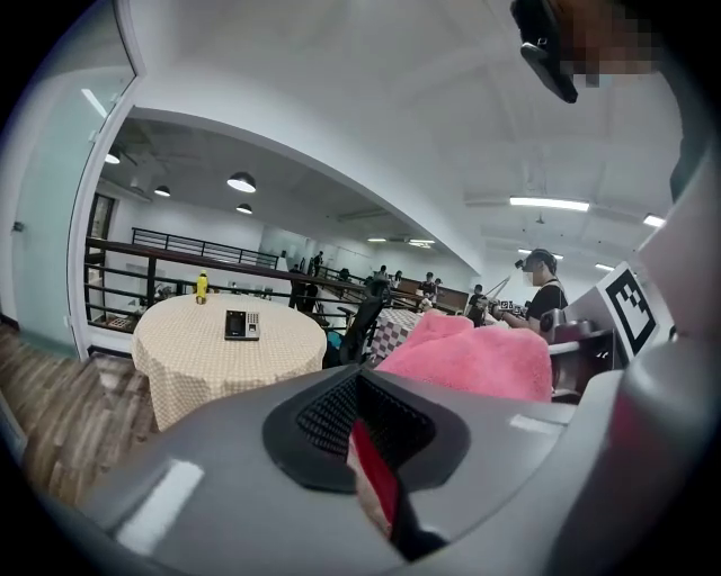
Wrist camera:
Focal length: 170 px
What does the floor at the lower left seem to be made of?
It seems to be made of wood or wood-look planks.
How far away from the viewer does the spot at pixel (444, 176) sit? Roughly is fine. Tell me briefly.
Maybe 3.2 meters.
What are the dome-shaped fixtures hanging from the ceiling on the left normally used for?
Lighting the room
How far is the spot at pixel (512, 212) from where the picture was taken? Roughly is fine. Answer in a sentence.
The depth is 3.5 meters.
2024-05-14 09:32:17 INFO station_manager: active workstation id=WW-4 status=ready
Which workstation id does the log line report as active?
WW-4
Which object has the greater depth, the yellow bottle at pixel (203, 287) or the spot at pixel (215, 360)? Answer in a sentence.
I'd go with the yellow bottle.
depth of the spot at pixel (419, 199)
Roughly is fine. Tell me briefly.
Somewhere near 2.8 meters.
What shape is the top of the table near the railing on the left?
The tabletop is round.
